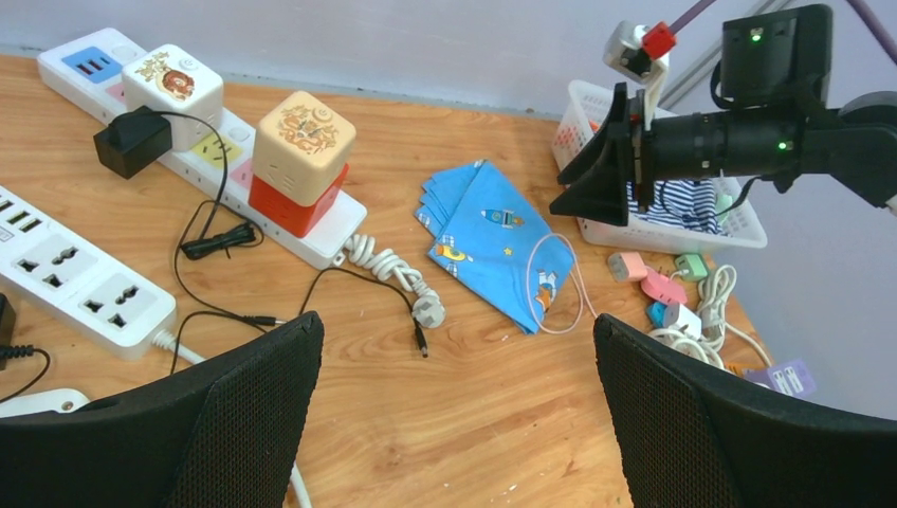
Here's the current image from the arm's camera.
A horizontal line sweeps up the photo from the bottom edge. Which of the white power strip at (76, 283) or the black plug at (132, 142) does it touch first?
=> The white power strip.
In the camera image, which one lacks the other on its right side: the black plug or the tiger cube at (304, 134)?
=> The tiger cube.
If the photo is cropped starting at the upper edge, would the tiger cube at (304, 134) be removed before the white power strip?
=> Yes.
Suppose the black plug is to be moved into the tiger cube at (304, 134)'s column of the photo. Is the needed shift toward the right?
=> Yes.
When adding a border on one side to centre the white power strip, which side is left without a border, right or left?
=> Right.
From the viewpoint of someone looking back toward the camera, is the white power strip on their left or right?
=> Right.
